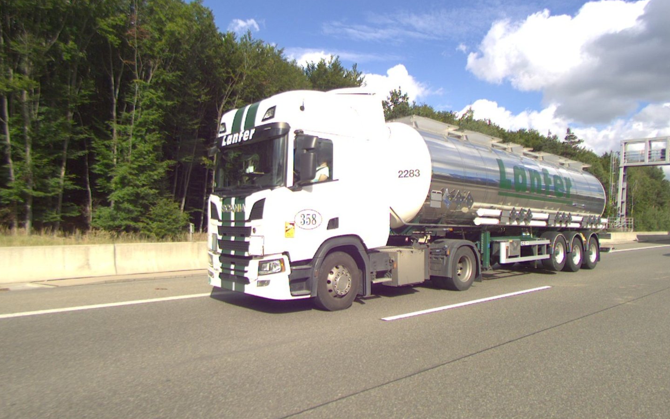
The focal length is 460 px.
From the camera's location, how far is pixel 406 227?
1052 cm

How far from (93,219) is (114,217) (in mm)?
3551

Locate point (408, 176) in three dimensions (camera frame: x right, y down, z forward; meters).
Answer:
(1.55, -0.69, 9.88)

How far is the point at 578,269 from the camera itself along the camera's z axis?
14.4 meters

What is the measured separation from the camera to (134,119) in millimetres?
36511

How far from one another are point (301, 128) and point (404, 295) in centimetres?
394

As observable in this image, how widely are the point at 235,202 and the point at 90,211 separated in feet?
124

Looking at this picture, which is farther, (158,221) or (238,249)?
(158,221)

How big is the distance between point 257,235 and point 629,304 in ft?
22.4

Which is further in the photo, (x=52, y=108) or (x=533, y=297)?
(x=52, y=108)

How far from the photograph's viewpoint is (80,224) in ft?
129

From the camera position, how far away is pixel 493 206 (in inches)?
469

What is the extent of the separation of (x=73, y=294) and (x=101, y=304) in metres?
1.53

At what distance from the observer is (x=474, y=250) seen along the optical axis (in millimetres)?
10499

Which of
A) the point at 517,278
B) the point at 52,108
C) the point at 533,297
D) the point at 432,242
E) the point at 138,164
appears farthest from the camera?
the point at 138,164

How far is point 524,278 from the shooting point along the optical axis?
479 inches

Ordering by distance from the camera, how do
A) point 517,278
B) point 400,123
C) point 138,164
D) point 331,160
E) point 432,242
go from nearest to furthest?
point 331,160 < point 400,123 < point 432,242 < point 517,278 < point 138,164

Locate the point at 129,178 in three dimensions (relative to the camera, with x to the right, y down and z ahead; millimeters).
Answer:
(-14913, -2166, 33028)

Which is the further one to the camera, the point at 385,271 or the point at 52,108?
the point at 52,108

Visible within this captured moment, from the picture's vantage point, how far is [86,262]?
1112cm

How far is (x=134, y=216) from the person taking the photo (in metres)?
35.5

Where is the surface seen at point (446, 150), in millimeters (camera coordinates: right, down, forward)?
(2403, -1213, 10055)

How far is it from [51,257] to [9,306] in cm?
310
